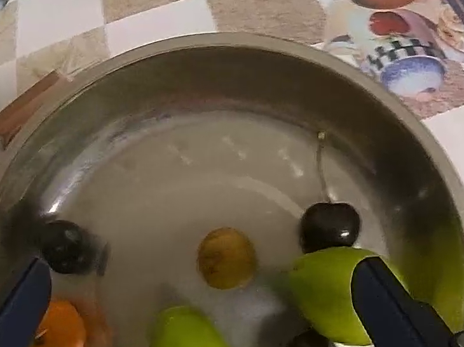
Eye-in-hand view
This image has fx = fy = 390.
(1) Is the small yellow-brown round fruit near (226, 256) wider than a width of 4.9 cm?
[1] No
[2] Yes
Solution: [1] No
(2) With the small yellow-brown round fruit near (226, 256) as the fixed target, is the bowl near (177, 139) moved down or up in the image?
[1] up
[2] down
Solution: [2] down
